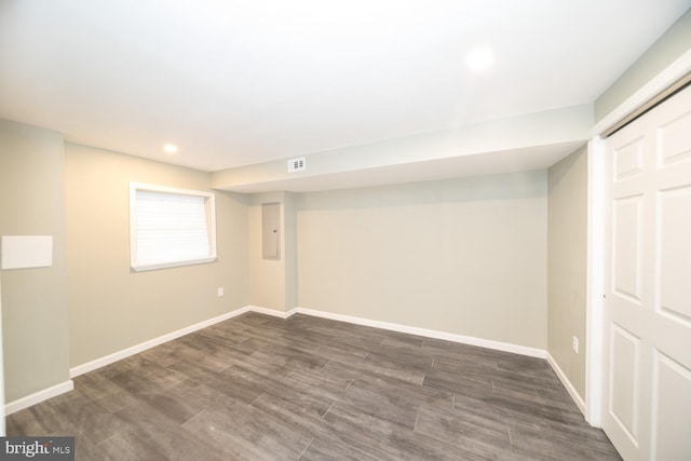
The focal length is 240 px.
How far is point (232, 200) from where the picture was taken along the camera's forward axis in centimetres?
402

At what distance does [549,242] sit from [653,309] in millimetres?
1428

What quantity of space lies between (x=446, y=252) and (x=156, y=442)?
10.7 feet

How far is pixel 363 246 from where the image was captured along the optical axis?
3.63 meters

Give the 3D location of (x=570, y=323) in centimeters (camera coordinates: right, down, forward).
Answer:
(197, 81, 207)

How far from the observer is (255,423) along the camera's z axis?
1.81 m

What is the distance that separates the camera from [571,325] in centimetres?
205

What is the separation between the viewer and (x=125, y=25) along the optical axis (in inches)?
42.4

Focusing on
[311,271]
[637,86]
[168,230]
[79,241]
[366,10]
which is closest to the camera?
[366,10]

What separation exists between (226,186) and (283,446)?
3.22 metres

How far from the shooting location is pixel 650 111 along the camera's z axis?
131 centimetres

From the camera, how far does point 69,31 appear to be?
3.63 ft

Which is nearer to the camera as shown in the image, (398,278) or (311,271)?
(398,278)

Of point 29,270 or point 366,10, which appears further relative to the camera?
point 29,270

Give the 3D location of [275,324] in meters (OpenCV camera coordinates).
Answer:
(-1.09, 1.47, 3.70)

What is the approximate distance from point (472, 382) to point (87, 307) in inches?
157

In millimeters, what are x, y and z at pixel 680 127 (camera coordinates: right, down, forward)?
(1631, -499, 1147)

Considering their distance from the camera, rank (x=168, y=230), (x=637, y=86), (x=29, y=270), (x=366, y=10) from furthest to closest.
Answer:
(x=168, y=230) > (x=29, y=270) > (x=637, y=86) > (x=366, y=10)

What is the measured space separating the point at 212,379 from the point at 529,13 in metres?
3.50

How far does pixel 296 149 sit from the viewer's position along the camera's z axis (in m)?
2.75

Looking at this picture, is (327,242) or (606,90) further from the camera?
(327,242)

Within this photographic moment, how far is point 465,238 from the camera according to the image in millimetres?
2992

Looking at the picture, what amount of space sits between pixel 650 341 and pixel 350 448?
6.19ft
